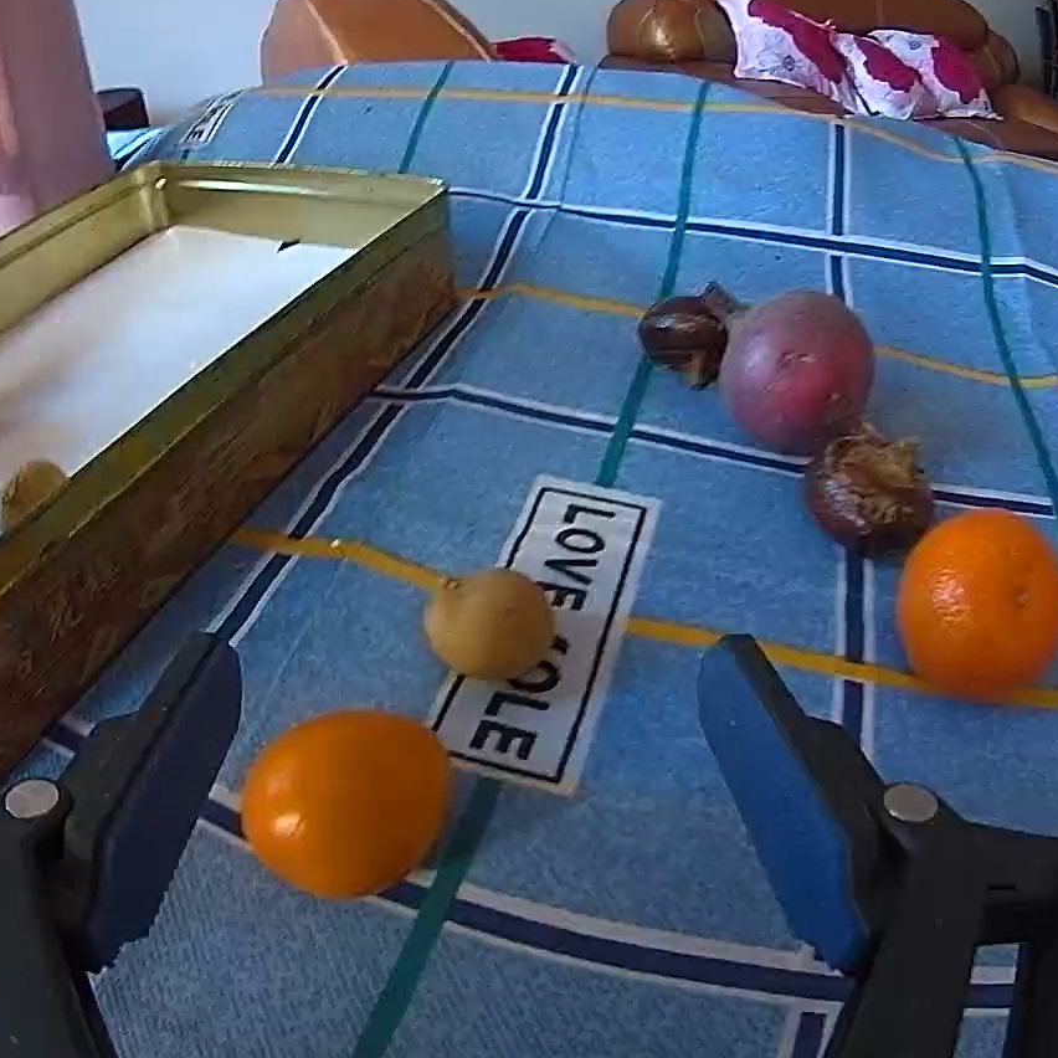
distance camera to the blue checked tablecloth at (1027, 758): 5.3 in
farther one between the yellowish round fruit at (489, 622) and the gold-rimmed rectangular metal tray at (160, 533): the gold-rimmed rectangular metal tray
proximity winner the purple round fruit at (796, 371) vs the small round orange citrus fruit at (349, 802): the small round orange citrus fruit
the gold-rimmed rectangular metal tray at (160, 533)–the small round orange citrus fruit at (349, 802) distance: 3.9 in
